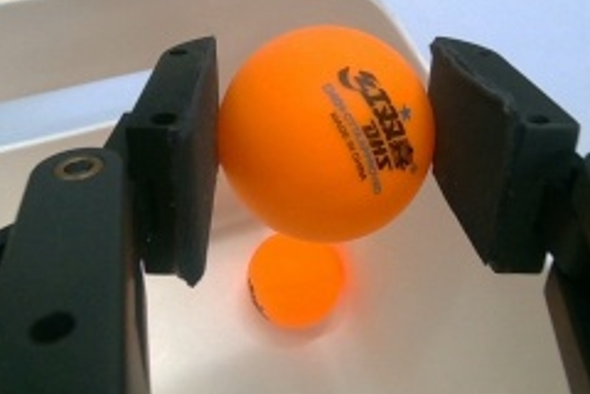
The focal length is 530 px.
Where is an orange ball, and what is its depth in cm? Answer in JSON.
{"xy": [328, 151], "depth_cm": 9.8}
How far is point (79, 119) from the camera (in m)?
0.281
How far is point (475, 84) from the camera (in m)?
0.094
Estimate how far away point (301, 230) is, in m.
0.106
